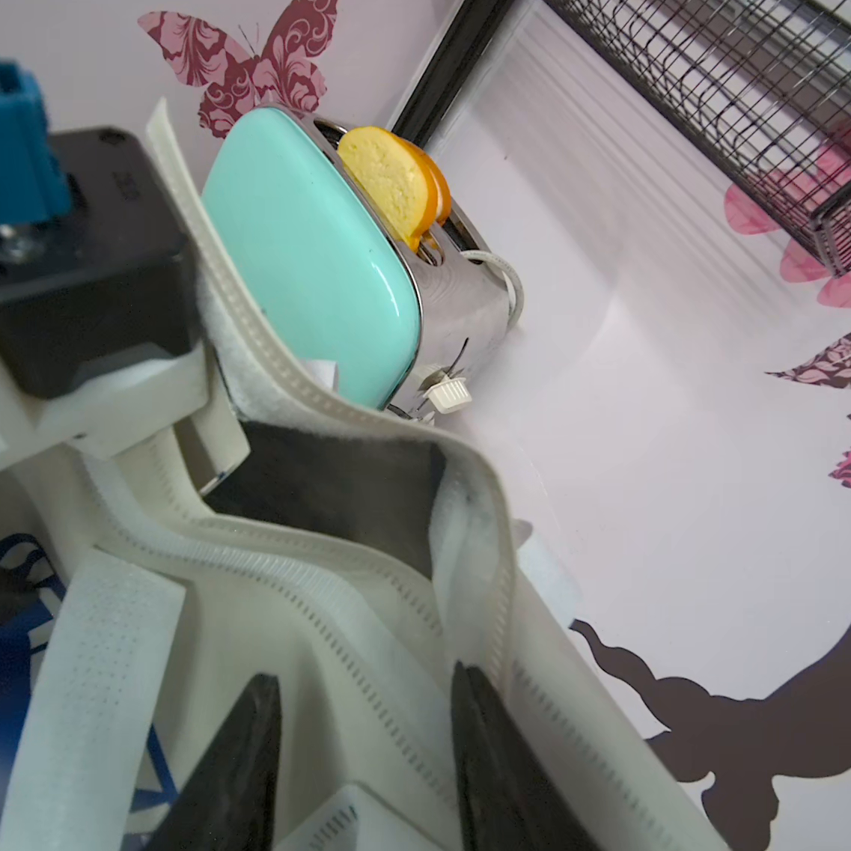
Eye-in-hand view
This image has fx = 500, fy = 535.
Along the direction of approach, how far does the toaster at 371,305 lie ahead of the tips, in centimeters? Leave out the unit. 27.2
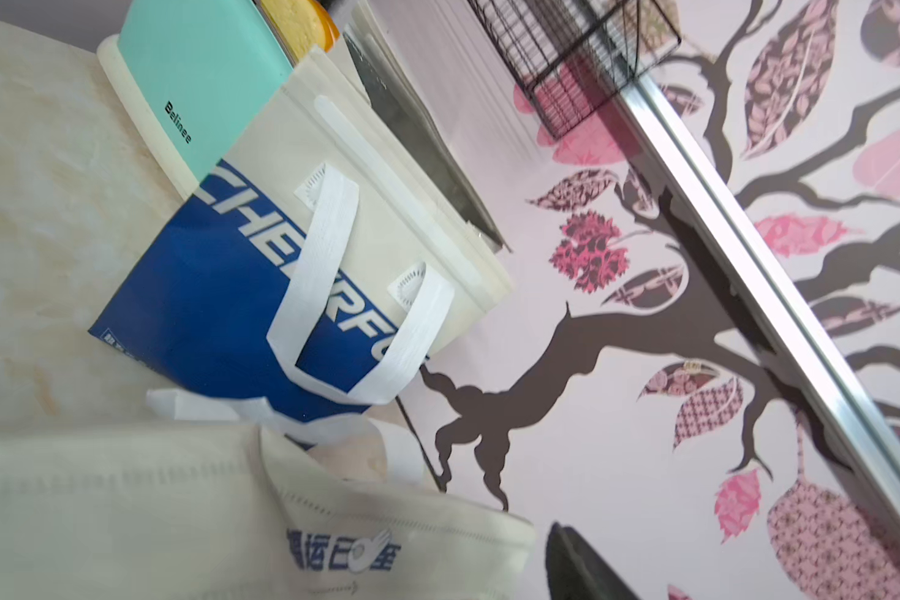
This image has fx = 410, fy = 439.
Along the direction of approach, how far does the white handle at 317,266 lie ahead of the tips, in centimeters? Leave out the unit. 17.2
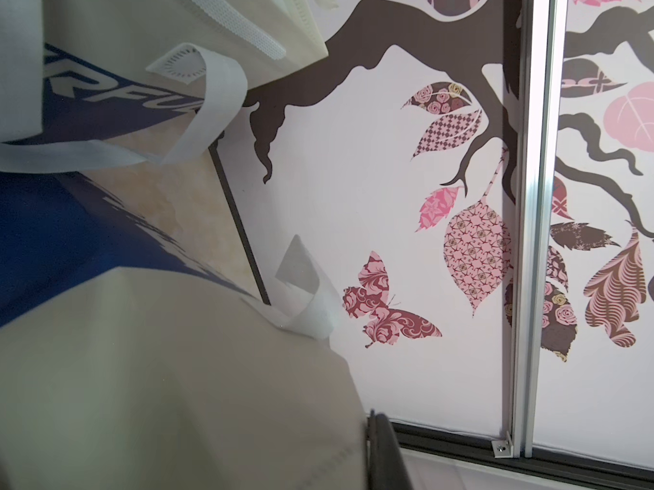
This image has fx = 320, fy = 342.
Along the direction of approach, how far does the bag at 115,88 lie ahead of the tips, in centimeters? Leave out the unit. 12.2
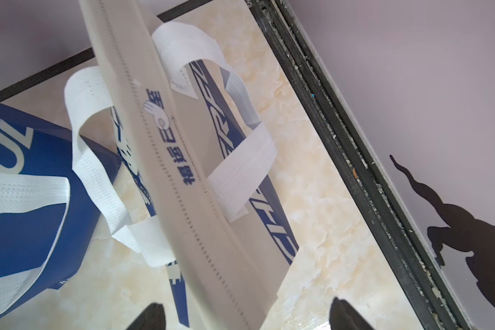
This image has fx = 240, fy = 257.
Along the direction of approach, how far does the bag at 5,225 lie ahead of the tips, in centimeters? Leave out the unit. 10.0
